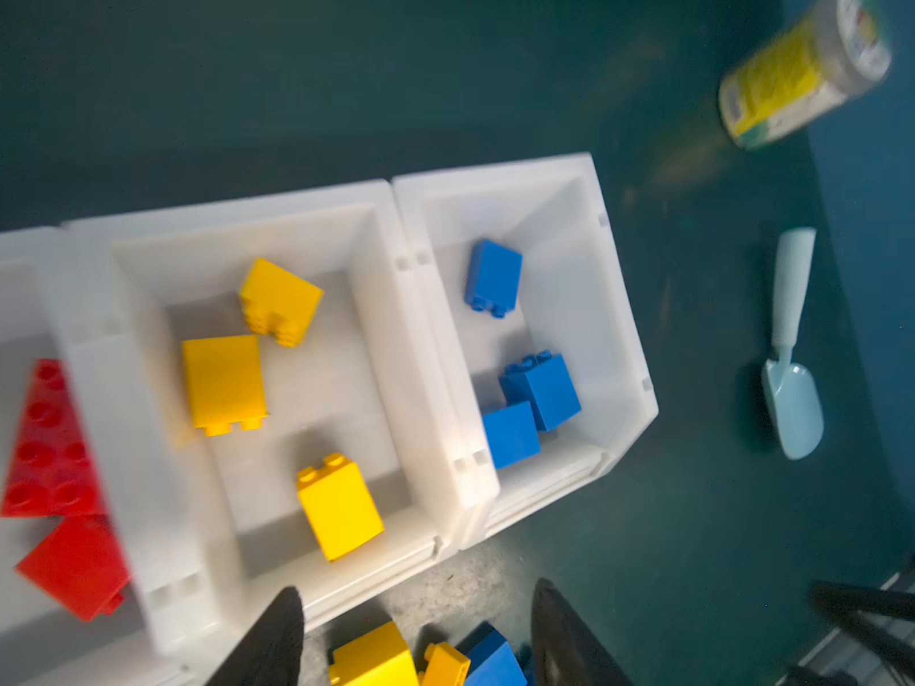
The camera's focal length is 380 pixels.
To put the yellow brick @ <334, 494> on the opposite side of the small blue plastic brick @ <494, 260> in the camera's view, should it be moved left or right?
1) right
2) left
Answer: 1)
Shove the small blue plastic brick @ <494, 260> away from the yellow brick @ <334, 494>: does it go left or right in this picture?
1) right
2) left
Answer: 1)
